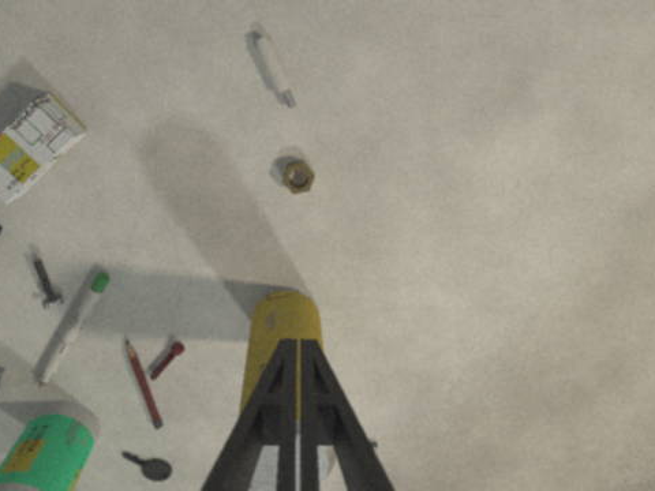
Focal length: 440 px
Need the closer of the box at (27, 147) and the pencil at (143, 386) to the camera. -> the box
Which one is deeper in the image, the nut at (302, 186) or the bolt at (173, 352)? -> the bolt
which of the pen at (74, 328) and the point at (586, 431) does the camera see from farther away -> the point at (586, 431)
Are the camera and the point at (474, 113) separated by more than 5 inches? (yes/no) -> yes
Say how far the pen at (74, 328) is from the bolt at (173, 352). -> about 3.0 inches
